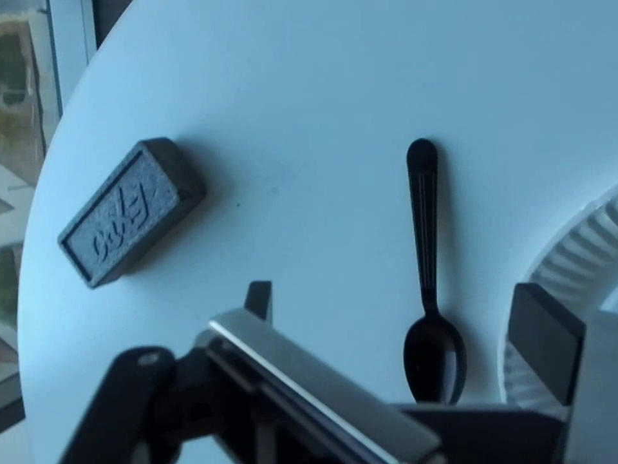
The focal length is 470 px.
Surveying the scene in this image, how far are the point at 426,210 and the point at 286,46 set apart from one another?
0.427 feet

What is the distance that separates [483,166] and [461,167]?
0.036 ft

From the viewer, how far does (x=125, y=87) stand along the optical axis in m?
0.348

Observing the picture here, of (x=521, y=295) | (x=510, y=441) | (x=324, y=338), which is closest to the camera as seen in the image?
(x=510, y=441)

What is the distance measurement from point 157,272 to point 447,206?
232 millimetres

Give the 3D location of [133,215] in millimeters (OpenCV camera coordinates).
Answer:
(-124, -12, 332)

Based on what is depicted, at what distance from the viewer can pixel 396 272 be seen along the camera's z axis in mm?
285

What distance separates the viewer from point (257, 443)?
0.099 meters

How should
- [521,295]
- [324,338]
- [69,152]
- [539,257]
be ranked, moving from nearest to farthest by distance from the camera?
[521,295]
[539,257]
[324,338]
[69,152]

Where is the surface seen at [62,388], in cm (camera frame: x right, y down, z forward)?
(-24.5, 15.6, 46.9)

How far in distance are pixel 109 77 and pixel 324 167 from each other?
0.186 meters

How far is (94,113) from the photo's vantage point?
14.46 inches

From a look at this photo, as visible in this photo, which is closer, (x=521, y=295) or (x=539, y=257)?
(x=521, y=295)

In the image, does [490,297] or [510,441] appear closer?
[510,441]

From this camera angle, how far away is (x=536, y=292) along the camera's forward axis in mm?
153

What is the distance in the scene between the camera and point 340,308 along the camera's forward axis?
12.10 inches

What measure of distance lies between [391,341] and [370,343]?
0.57 inches

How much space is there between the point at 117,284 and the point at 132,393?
333 millimetres

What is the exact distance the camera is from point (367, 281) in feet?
0.967

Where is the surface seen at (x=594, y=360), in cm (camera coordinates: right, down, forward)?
(6.4, 2.9, 10.6)

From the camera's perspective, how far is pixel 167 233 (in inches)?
14.19

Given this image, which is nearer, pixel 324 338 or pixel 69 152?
pixel 324 338

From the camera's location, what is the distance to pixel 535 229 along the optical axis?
245 millimetres
